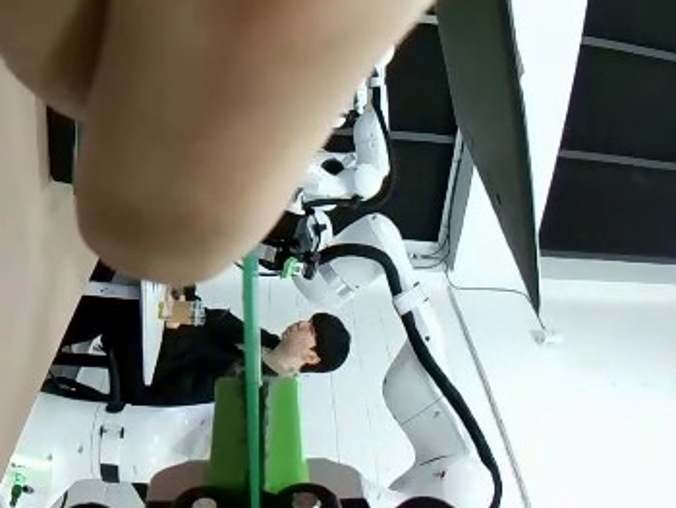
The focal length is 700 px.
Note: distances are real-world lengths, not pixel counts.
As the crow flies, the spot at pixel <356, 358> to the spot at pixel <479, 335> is 0.91 metres.
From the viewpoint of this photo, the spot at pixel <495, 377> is 4.46 metres away.
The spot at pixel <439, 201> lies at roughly 5.37 metres from the camera.
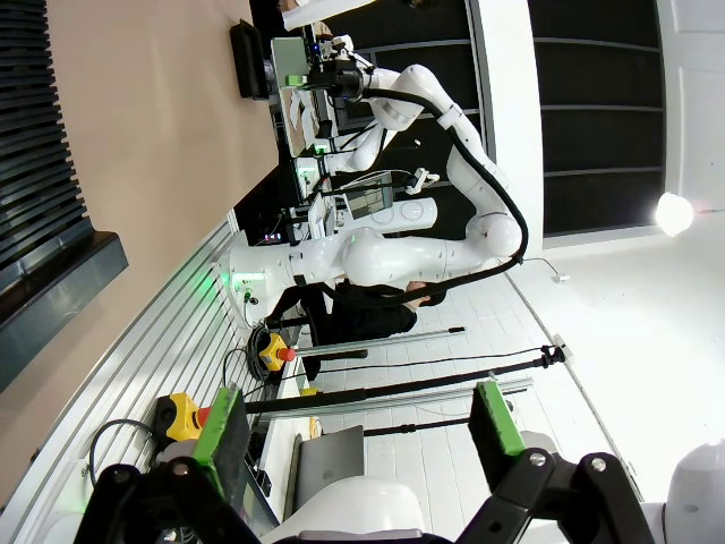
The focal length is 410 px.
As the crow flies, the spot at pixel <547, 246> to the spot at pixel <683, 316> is 2.22 metres.
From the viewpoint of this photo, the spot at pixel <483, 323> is 4.18 metres away.
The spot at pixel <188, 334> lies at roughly 0.73 metres from the camera.
